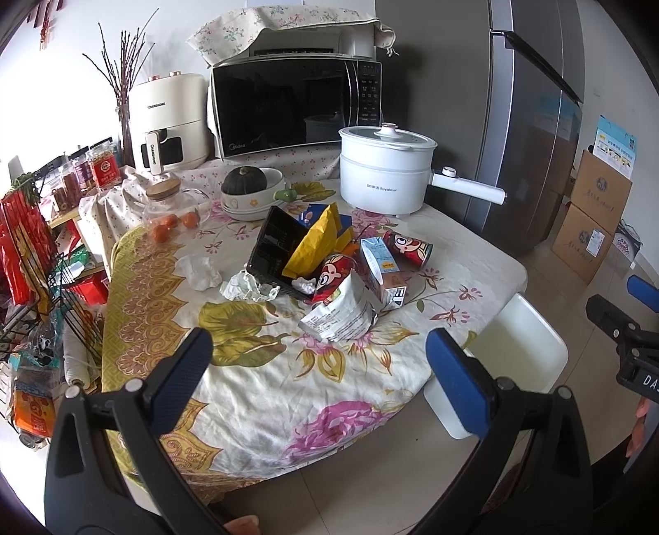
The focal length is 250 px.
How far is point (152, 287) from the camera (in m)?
0.387
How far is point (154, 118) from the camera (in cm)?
48.7
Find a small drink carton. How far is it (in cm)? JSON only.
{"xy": [383, 267], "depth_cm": 34.7}
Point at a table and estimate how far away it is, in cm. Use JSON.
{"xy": [255, 383], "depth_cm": 26.6}
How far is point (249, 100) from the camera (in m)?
0.498
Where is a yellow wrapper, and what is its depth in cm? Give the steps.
Pixel: (317, 238)
Opposite edges: (296, 278), (338, 214)
Size in the image = sqrt((338 - 296)^2 + (278 - 214)^2) = 77 px
Physical size: about 11.6 cm
Depth = focal length * physical size / size in the image = 250 * 11.6 / 77 = 37.7 cm
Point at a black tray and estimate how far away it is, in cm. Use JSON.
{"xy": [275, 246], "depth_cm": 35.0}
